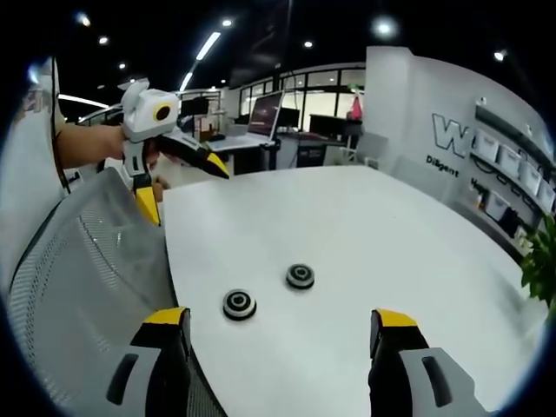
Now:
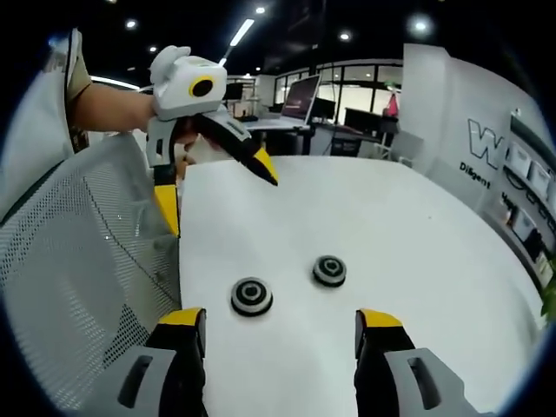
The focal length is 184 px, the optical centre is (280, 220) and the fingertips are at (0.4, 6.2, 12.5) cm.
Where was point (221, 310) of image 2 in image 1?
[215, 317]
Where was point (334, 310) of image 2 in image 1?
[308, 310]
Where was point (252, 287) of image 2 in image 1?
[239, 297]
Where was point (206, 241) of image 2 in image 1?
[192, 260]
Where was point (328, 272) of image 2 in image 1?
[299, 277]
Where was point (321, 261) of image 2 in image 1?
[292, 269]
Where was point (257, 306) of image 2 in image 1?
[244, 311]
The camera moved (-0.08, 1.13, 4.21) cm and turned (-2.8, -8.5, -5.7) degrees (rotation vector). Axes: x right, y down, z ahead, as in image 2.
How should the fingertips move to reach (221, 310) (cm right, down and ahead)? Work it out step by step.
Match in image 1: (215, 317)
Lens distortion: too large to triangulate
Estimated depth ≈ 17.4 cm
Right of the camera ≈ -6.2 cm
Down from the camera ≈ 9.6 cm
From the fingertips = (right, down, depth) - fingertips = (-6.2, 9.6, 17.4) - (0.4, 6.2, 12.5) = (-6.6, 3.4, 4.9) cm
Between the fingers? no
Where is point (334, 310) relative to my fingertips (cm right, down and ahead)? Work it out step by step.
Match in image 1: (308, 310)
Lens distortion: too large to triangulate
Estimated depth ≈ 18.5 cm
Right of the camera ≈ 6.2 cm
Down from the camera ≈ 10.2 cm
From the fingertips = (right, down, depth) - fingertips = (6.2, 10.2, 18.5) - (0.4, 6.2, 12.5) = (5.8, 4.0, 6.0) cm
Between the fingers? no
